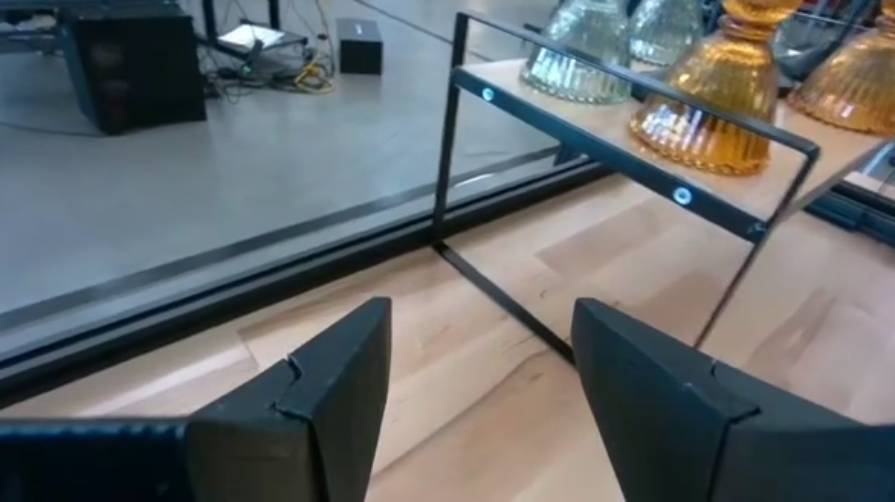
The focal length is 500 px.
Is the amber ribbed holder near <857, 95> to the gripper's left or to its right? right
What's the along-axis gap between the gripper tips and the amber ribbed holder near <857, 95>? approximately 0.225 metres
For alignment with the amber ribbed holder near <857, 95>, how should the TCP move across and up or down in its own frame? 0.254 metres to the right / 0.031 metres up
